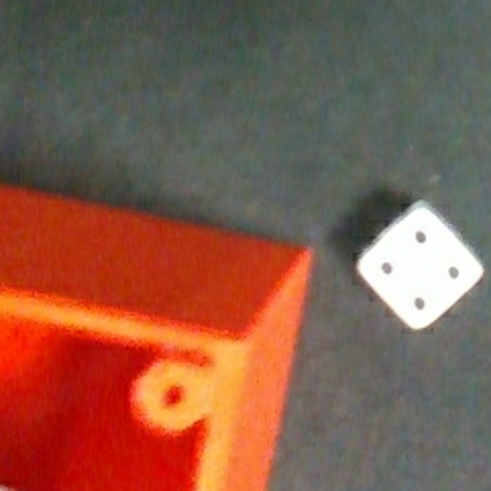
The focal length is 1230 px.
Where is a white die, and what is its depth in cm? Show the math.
Pixel: (420, 267)
Endpoints: (383, 230), (455, 302)
Apparent size = √((455 − 383)² + (302 − 230)²) = 102 px
Actual size ≈ 1.8 cm
Depth = focal length × actual size ÷ apparent size = 1230 × 1.8 ÷ 102 = 21.7 cm
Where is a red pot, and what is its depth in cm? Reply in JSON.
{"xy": [15, 377], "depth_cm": 23.3}
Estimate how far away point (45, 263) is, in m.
0.175
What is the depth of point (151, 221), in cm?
22.7
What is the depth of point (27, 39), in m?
0.234
